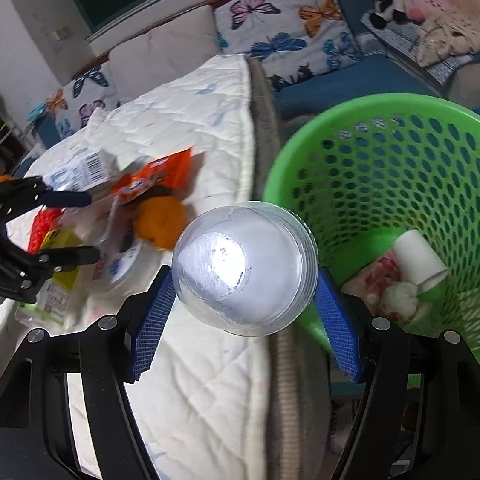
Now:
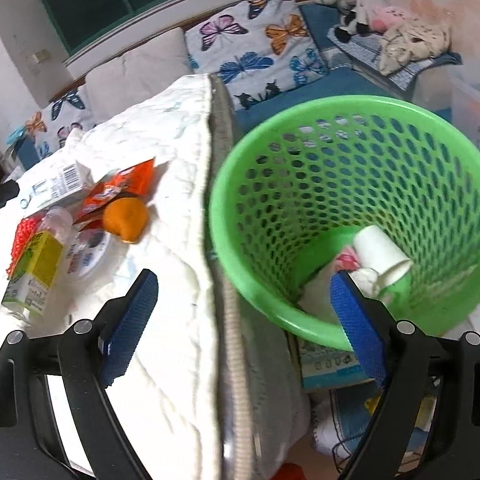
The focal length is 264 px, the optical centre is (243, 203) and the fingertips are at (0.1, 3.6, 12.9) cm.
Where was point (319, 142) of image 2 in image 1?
[372, 141]
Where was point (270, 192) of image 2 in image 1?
[319, 193]
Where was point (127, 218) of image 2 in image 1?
[162, 223]
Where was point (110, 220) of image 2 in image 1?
[142, 224]
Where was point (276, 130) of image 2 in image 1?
[331, 126]
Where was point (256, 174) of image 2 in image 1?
[308, 174]
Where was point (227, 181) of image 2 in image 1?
[280, 181]
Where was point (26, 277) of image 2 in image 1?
[45, 283]
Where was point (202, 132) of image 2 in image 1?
[243, 120]
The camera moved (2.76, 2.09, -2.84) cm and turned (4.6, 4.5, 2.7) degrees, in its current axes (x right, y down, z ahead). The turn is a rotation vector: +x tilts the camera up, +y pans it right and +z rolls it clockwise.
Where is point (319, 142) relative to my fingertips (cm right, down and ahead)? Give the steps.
In image 1: (372, 141)
Lens distortion: too large to triangulate
Depth ≈ 31.3 cm
Right of the camera ≈ 9.4 cm
Down from the camera ≈ -7.6 cm
Offset = (right, down, depth) - fingertips = (9.4, -7.6, 31.3) - (0.1, 3.6, 12.9) = (9.3, -11.2, 18.4) cm
Would closing now pinch that exact spot? no
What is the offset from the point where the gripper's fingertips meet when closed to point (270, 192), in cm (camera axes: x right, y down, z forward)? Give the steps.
In image 1: (319, 193)
Lens distortion: too large to triangulate
Depth ≈ 31.2 cm
Right of the camera = (x - centre x) × depth / focal length = (270 - 243) × 31.2 / 264 = 3.2 cm
Down from the camera = (y - centre y) × depth / focal length = (192 - 203) × 31.2 / 264 = -1.3 cm
Offset = (right, down, depth) - fingertips = (3.2, -1.3, 31.2) - (0.1, 3.6, 12.9) = (3.1, -4.9, 18.3) cm
Would closing now pinch that exact spot? no
